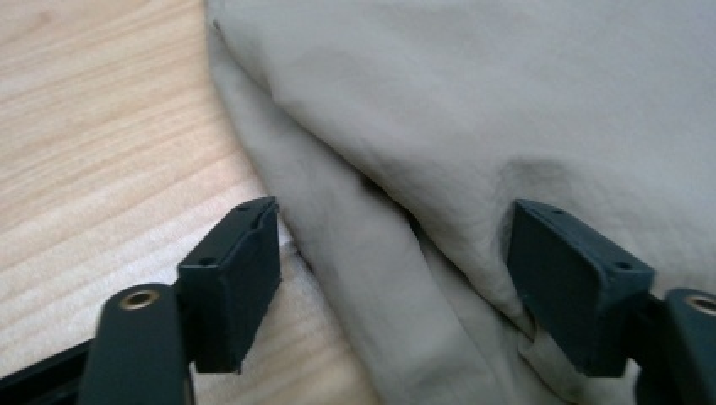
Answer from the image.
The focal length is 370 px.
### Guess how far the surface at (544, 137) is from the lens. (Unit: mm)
107 millimetres

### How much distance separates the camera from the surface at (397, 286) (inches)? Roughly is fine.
3 inches

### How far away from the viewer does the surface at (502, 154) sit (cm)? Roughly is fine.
10 centimetres

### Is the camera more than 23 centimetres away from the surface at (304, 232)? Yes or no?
no

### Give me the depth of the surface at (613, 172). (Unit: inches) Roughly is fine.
4 inches

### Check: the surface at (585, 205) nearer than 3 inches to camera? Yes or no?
no

